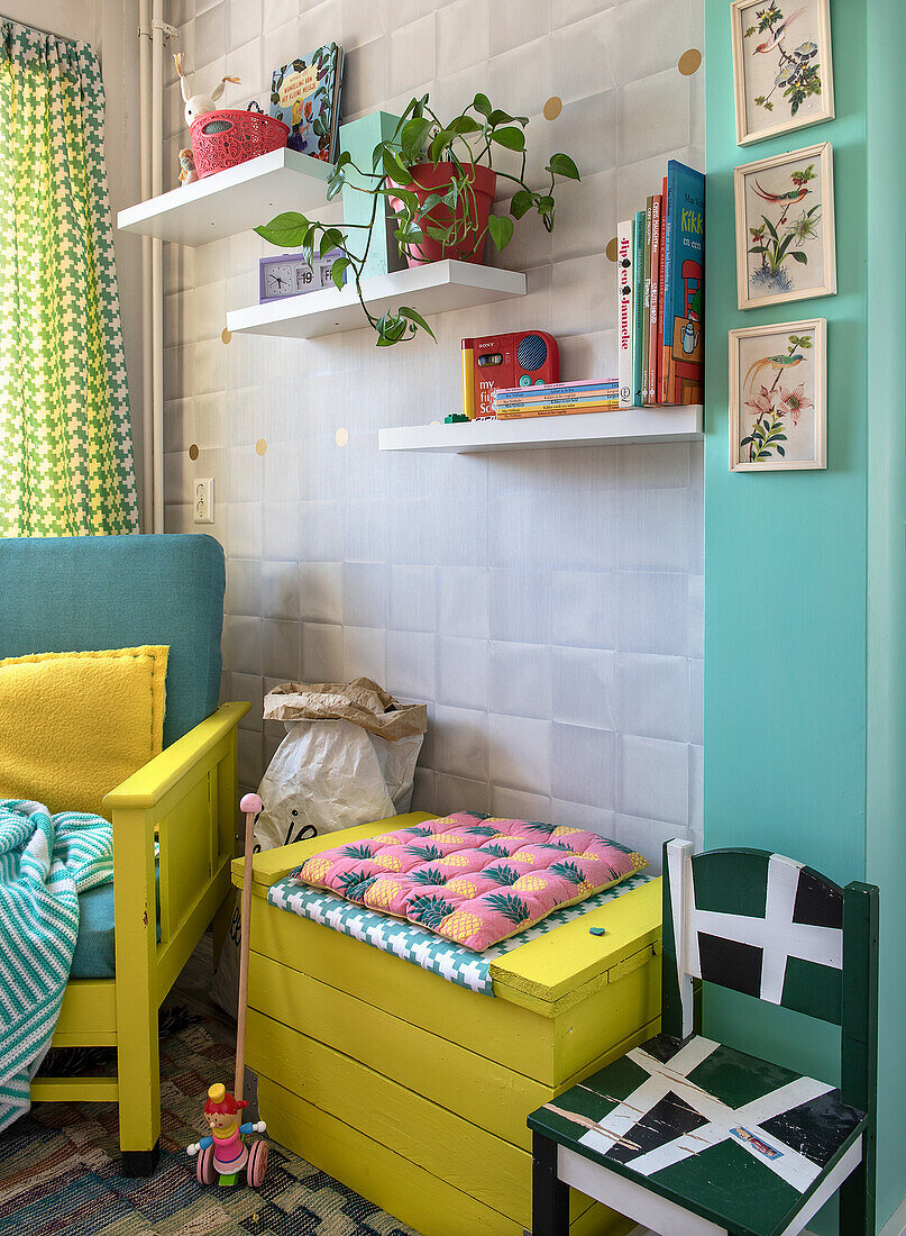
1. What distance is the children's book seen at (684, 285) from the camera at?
Approximately 6 ft
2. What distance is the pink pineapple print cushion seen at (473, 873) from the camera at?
Approximately 6 ft
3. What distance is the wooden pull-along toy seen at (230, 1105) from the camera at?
Approximately 7 ft
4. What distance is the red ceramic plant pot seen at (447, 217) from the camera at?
Approximately 7 ft
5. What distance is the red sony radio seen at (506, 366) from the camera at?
Approximately 7 ft
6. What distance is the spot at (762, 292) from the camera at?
Approximately 6 ft
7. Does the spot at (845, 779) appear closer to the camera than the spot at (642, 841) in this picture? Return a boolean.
True
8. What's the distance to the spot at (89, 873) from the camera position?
Approximately 7 ft
